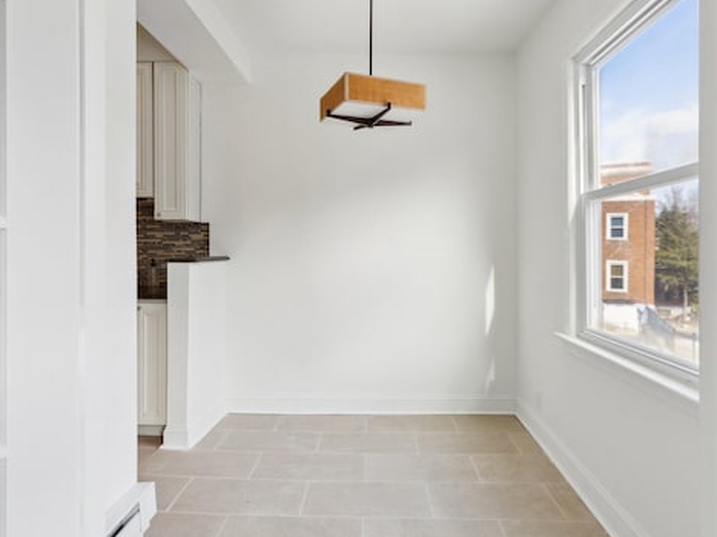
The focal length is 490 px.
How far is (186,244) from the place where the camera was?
386 cm

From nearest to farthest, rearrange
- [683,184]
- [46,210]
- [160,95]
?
1. [46,210]
2. [683,184]
3. [160,95]

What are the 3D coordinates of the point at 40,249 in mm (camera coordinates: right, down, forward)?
(-688, -43, 1085)

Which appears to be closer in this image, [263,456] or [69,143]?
[69,143]

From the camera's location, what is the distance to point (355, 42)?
141 inches

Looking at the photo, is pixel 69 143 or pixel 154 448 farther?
pixel 154 448

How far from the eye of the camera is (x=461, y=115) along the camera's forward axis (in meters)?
3.78

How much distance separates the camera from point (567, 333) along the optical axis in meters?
2.82

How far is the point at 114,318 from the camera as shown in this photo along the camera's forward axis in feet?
6.04

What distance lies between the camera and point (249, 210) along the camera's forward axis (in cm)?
385

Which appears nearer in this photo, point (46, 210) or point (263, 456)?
point (46, 210)

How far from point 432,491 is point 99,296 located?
189 centimetres

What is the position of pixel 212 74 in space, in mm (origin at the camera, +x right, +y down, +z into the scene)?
(-1055, -1411, 3557)

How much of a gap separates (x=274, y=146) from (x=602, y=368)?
109 inches

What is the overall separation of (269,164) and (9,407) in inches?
118

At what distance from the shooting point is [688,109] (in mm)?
1778

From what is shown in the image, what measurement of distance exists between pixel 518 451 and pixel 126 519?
2230 millimetres

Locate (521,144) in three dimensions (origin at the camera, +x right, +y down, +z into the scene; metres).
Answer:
(1.24, -0.94, 3.68)

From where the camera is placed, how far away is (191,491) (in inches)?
104

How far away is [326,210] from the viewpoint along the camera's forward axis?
12.6 ft

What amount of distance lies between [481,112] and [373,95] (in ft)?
6.02

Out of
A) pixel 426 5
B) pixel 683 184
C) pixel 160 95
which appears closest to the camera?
pixel 683 184

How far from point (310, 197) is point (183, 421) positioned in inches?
71.6
